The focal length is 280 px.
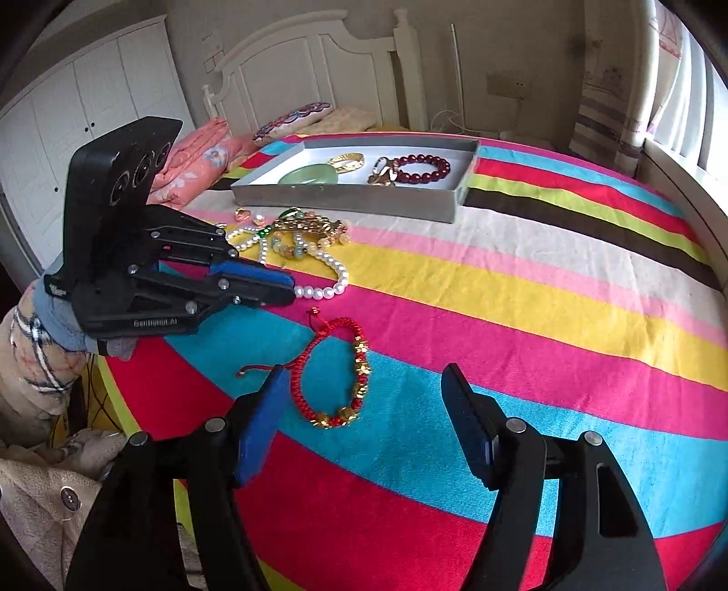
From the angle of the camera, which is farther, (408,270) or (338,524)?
(408,270)

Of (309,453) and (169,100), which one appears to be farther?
(169,100)

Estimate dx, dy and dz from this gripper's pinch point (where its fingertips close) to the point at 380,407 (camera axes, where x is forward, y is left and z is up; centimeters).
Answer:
(0.4, -0.6, -1.7)

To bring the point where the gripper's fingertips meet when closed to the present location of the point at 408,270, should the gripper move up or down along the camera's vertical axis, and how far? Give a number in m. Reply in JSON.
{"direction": "up", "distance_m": 0.058}

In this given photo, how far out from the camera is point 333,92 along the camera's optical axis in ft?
3.410

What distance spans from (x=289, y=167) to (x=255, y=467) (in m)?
0.425

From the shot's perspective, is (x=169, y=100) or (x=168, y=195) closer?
(x=168, y=195)

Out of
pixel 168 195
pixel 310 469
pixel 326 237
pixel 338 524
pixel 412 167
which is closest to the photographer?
pixel 338 524

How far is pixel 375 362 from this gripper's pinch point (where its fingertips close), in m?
0.023

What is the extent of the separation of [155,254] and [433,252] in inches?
7.90

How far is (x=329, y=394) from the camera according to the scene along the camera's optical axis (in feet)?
0.468

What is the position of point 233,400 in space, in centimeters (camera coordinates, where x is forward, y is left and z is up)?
(14.8, 7.9, -6.0)

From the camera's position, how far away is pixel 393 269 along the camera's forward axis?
0.200 m

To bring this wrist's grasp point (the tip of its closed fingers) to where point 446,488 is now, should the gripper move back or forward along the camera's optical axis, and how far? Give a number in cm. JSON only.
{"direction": "back", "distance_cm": 2.9}

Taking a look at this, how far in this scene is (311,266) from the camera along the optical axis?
21.9 cm

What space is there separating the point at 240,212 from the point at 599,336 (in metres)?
0.379

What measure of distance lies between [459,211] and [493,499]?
0.742ft

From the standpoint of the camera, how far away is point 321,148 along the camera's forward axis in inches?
16.02

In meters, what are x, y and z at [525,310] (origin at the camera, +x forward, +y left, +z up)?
(0.155, -0.099, -0.006)

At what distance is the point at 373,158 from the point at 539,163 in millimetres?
239

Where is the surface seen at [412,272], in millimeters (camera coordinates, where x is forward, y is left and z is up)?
(194, -32, 19)

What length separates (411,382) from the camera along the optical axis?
14.0 centimetres

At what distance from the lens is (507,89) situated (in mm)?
721

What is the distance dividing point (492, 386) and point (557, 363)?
0.043 metres

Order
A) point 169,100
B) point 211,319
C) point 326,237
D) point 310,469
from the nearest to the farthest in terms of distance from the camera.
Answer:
point 310,469
point 211,319
point 326,237
point 169,100

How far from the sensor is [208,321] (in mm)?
198

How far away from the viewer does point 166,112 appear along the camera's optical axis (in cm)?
140.5
